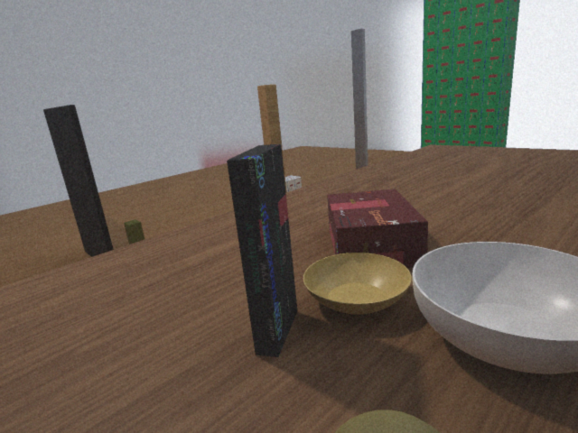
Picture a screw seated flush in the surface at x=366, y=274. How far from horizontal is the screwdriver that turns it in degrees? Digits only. 51
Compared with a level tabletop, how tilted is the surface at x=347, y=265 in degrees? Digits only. 50
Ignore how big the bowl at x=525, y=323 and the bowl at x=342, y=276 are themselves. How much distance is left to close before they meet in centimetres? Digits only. 1.0
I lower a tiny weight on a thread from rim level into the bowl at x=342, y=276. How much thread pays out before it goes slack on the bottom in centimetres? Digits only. 2.5
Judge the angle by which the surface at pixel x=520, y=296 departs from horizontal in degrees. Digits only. 35
